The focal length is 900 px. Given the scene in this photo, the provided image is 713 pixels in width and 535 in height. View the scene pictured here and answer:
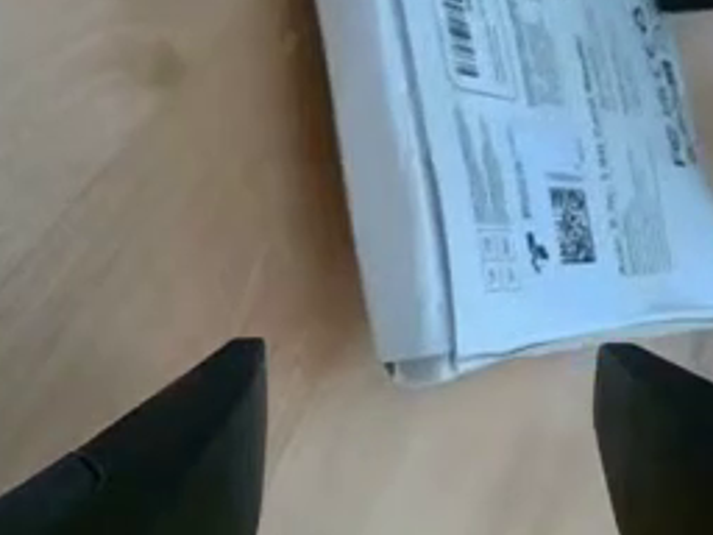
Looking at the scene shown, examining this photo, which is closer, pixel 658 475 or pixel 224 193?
pixel 658 475

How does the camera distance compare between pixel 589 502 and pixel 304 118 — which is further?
pixel 589 502

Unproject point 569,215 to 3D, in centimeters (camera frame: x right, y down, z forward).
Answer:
(3.6, -0.9, 15.6)

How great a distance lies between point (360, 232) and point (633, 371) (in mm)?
48

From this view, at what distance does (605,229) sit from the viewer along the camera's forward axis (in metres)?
0.166

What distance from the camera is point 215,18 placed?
0.133 meters

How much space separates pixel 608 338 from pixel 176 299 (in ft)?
0.267

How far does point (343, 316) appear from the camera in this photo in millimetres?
145

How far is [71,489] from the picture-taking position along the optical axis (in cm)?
6.7

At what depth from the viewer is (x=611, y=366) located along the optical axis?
0.330ft

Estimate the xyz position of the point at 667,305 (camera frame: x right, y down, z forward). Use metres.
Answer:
(0.061, 0.007, 0.180)

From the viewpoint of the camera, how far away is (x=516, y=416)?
17.5 centimetres

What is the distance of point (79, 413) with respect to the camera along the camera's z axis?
11.0 centimetres

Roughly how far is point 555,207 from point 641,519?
2.72 inches

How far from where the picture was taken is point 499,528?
16.8 centimetres

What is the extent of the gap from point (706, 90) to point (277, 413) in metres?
0.185

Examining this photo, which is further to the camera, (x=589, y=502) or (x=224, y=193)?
(x=589, y=502)

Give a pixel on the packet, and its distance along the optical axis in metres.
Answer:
(538,132), 0.153 metres
